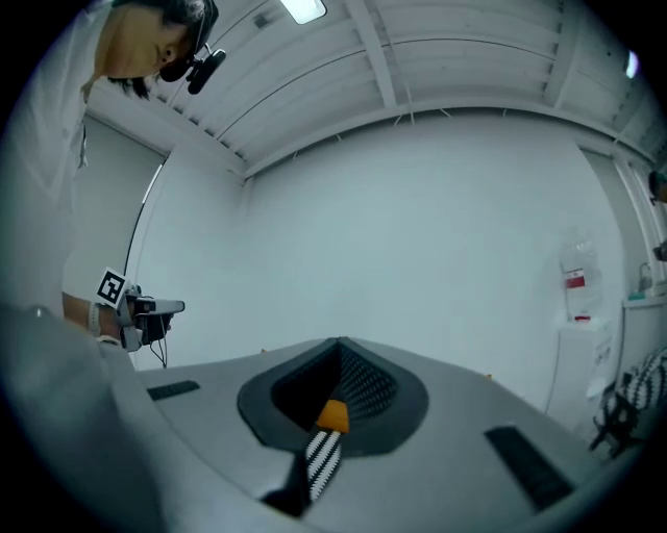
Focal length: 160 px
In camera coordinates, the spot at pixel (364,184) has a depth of 110.6cm.
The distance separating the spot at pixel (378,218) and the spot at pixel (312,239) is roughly 51.7cm.
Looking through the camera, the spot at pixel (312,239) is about 118.5cm away.
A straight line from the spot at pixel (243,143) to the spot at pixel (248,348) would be 221.2cm long.
